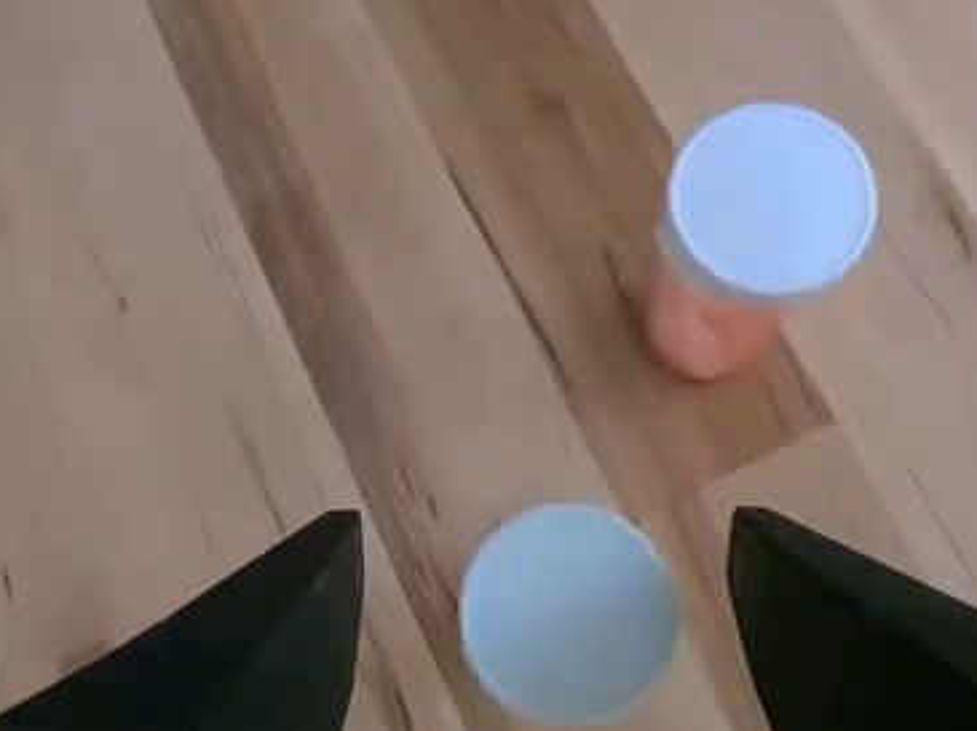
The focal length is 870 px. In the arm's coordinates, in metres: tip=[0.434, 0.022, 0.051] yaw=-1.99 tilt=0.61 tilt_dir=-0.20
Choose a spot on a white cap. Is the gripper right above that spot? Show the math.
White cap: at (769, 191)
Going straight down, the gripper lands at: (564, 540)
Offset right in the image ≈ 0.026 m
Offset up in the image ≈ 0.042 m
Image right, in the arm's axes = (cos(yaw), sin(yaw)) = (cos(-1.99), sin(-1.99)) = (-0.407, -0.913)
Image up, in the arm's axes = (-sin(yaw), cos(yaw)) = (0.913, -0.407)
Move = offset right × image right + offset up × image up = 0.026 × (-0.407, -0.913) + 0.042 × (0.913, -0.407) = (0.028, -0.041) m
New position = tip + move = (0.434, 0.022) + (0.028, -0.041) = (0.462, -0.019) m
Distance to move = √(0.028² + (-0.041)²) = 0.050 m
Lined up (within 0.02 m)? 0.050 ≥ 0.02, so no
